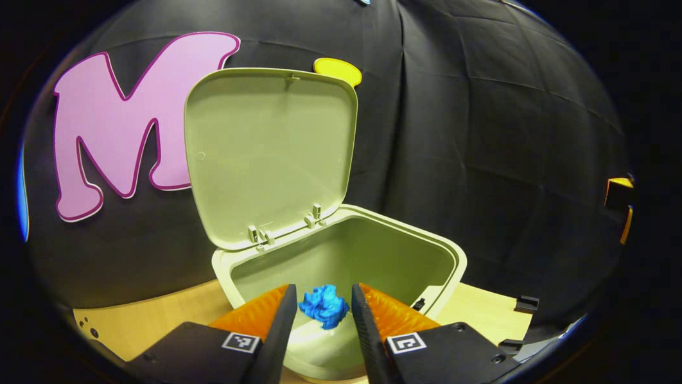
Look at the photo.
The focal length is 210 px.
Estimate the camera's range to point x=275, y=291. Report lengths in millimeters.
Depth: 122 millimeters.
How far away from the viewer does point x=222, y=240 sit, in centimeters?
17.8 centimeters.
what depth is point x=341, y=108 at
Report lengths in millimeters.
It's roughly 231 millimeters from the lens.
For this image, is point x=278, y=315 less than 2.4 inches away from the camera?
No.
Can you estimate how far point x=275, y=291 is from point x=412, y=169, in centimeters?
~68.1 centimeters
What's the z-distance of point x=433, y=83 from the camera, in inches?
About 23.0 inches.
